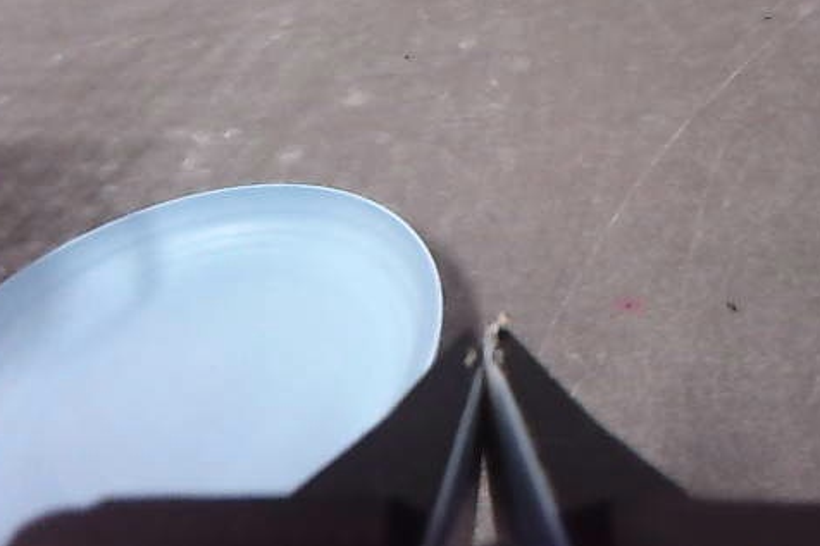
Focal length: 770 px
jaws-to-blue plate located at (181,355) translation (m; use signs: + is right and down and forward) ... -0.120, 0.098, 0.151
